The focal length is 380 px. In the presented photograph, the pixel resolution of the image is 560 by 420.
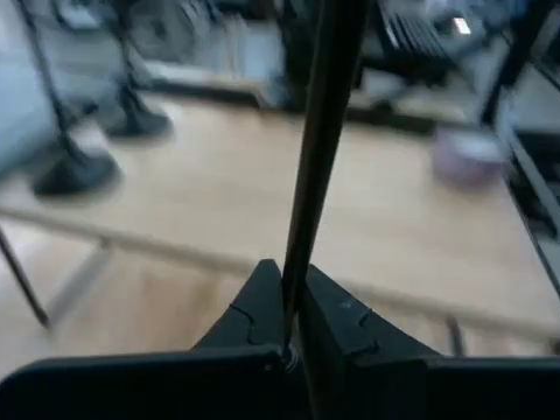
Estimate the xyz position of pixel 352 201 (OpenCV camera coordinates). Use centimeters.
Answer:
(7.3, -0.9, 38.8)

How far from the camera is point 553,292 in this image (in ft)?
1.034

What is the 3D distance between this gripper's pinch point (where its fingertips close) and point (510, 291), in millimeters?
272

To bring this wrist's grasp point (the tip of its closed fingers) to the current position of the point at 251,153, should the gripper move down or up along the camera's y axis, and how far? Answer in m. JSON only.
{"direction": "up", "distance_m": 0.085}

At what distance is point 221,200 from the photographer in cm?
35.5

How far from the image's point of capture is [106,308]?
1.329 feet

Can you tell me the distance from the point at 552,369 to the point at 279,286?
0.056 meters

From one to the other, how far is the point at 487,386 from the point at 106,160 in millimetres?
382

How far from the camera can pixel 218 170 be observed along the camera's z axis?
39.5 centimetres

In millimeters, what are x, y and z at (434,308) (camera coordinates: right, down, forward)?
(115, 73, 286)

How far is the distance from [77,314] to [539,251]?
46.6 centimetres

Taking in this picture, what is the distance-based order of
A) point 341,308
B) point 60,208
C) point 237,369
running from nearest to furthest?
point 237,369
point 341,308
point 60,208

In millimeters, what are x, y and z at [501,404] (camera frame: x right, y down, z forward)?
(22, 19, 38)

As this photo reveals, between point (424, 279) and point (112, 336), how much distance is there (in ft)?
1.006

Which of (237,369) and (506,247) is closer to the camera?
(237,369)

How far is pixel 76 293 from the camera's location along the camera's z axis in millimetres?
414

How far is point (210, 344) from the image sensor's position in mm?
62

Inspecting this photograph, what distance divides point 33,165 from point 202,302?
22.4cm

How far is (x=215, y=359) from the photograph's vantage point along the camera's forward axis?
3.6 centimetres

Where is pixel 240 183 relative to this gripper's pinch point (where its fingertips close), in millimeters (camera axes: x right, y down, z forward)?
(-45, -47, 273)

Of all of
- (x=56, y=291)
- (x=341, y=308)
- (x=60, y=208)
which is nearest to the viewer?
(x=341, y=308)

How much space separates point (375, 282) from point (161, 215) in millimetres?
186

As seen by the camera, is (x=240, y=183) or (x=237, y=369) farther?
(x=240, y=183)

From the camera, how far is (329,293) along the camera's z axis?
0.275ft

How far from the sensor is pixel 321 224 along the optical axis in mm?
349

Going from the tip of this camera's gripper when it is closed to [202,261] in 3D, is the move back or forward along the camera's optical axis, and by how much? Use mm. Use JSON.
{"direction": "forward", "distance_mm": 182}

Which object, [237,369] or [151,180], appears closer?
[237,369]
